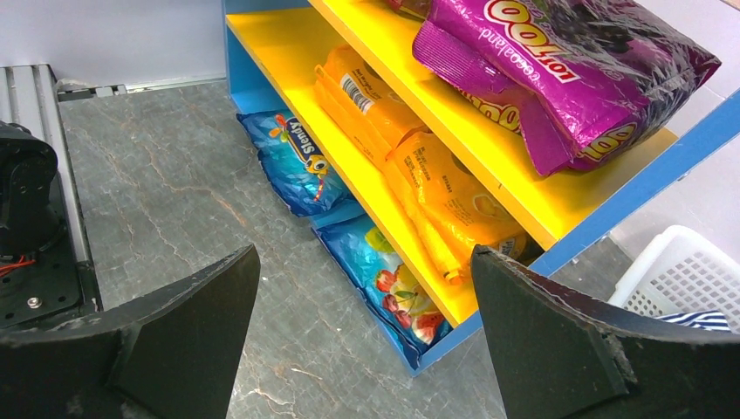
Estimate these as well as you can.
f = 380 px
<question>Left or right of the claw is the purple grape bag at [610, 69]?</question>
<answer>right</answer>
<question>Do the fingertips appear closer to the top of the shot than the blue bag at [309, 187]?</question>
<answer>no</answer>
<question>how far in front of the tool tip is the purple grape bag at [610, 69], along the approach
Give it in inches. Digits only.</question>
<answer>4.2</answer>
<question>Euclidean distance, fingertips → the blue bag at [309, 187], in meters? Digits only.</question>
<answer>0.344</answer>
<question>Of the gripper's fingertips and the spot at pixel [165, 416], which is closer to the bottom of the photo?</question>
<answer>the spot at pixel [165, 416]</answer>
